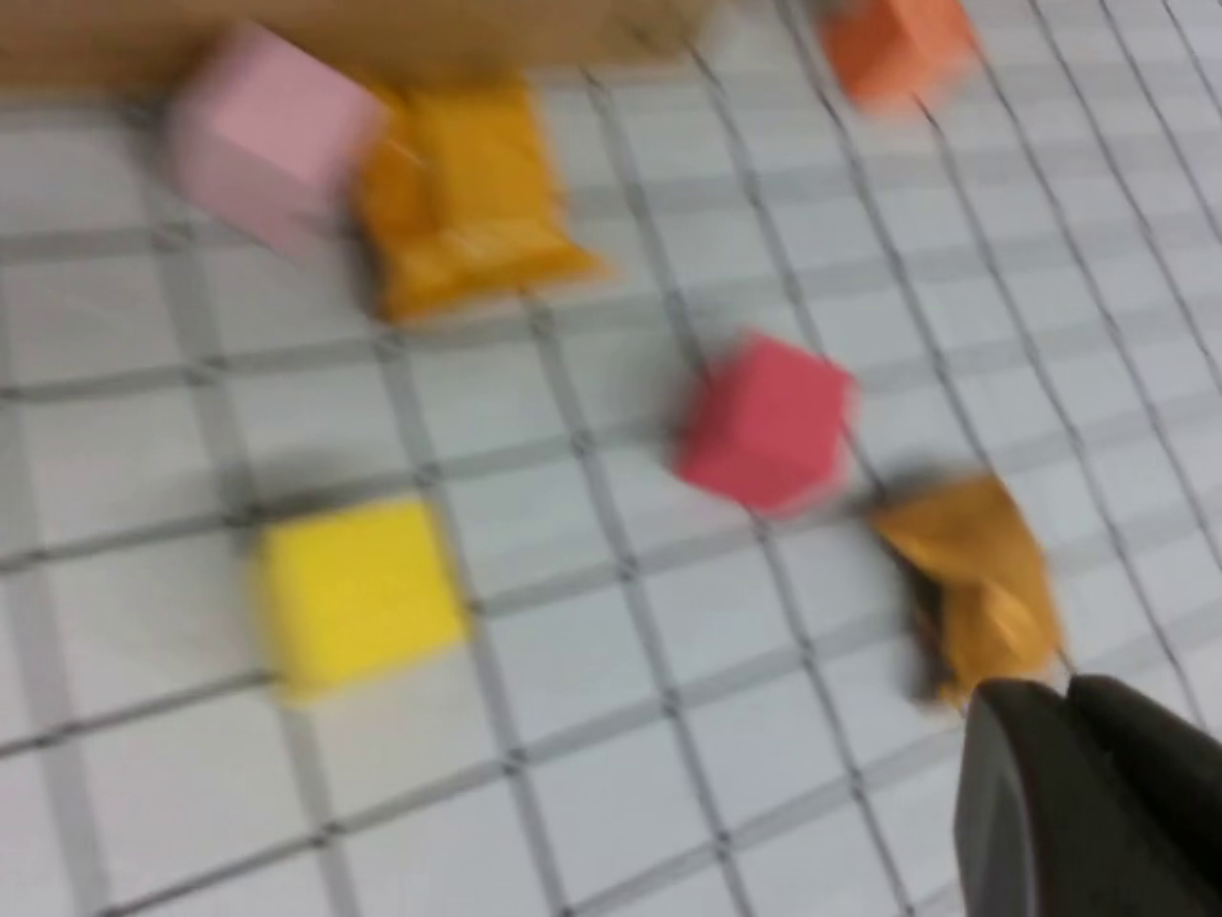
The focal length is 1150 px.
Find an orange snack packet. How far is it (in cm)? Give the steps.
Location: (461, 191)
Opposite edges: (437, 87), (491, 294)
Size in pixels = √((491 − 437)² + (294 − 87)²) = 214 px
True size ≈ 6.0 cm
Distance from the camera = focal length × true size ÷ size in pixels = 1150 × 6.0 ÷ 214 = 32.2 cm
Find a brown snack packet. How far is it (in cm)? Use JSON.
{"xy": [974, 583], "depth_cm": 33.5}
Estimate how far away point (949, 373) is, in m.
0.40
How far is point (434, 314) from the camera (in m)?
0.33
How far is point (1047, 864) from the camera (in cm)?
8.0
